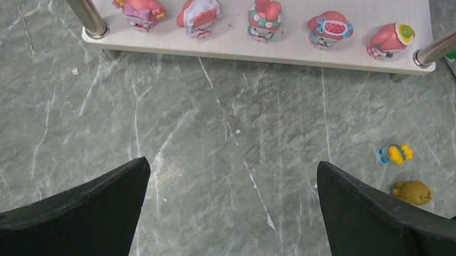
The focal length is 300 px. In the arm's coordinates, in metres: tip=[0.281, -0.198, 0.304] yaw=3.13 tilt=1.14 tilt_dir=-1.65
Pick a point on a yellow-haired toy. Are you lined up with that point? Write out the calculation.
Yellow-haired toy: at (398, 153)
Spot straight below the gripper: (211, 192)
Offset right in the image ≈ 0.260 m
Offset up in the image ≈ 0.057 m
Image right, in the arm's axes = (cos(yaw), sin(yaw)) = (cos(3.13), sin(3.13)) = (-1.000, 0.012)
Image up, in the arm's axes = (-sin(yaw), cos(yaw)) = (-0.012, -1.000)
Move = offset right × image right + offset up × image up = 0.260 × (-1.000, 0.012) + 0.057 × (-0.012, -1.000) = (-0.261, -0.054) m
New position = tip + move = (0.281, -0.198) + (-0.261, -0.054) = (0.020, -0.252) m
Length of the move = √((-0.261)² + (-0.054)²) = 0.267 m
Lined up (within 0.02 m)? 0.267 ≥ 0.02, so no
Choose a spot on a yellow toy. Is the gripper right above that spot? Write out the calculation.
Yellow toy: at (415, 193)
Spot straight below the gripper: (211, 192)
Offset right in the image ≈ 0.282 m
Offset up in the image ≈ 0.002 m
Image right, in the arm's axes = (cos(yaw), sin(yaw)) = (cos(3.13), sin(3.13)) = (-1.000, 0.012)
Image up, in the arm's axes = (-sin(yaw), cos(yaw)) = (-0.012, -1.000)
Move = offset right × image right + offset up × image up = 0.282 × (-1.000, 0.012) + 0.002 × (-0.012, -1.000) = (-0.282, 0.001) m
New position = tip + move = (0.281, -0.198) + (-0.282, 0.001) = (-0.001, -0.197) m
Length of the move = √((-0.282)² + 0.001²) = 0.282 m
Lined up (within 0.02 m)? 0.282 ≥ 0.02, so no
